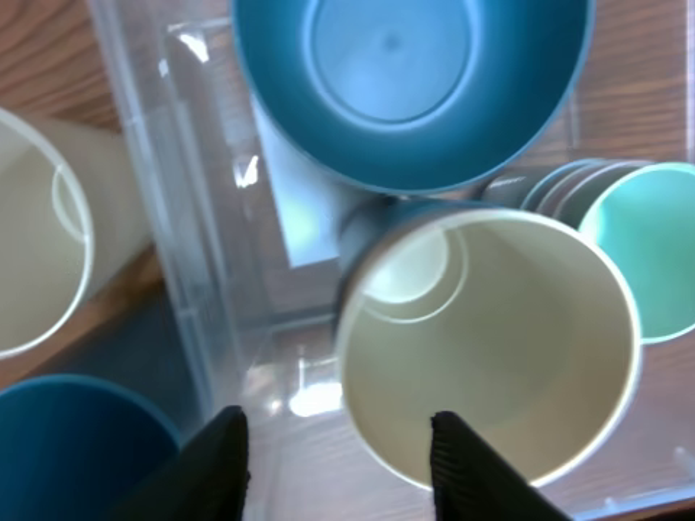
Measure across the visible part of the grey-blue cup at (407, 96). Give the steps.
Physical size: about 15.0 cm
Edges: (257, 96), (565, 96)
Size in the image = 565 - 257 = 308 px
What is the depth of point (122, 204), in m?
0.190
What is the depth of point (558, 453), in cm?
15.1
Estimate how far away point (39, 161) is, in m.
0.268
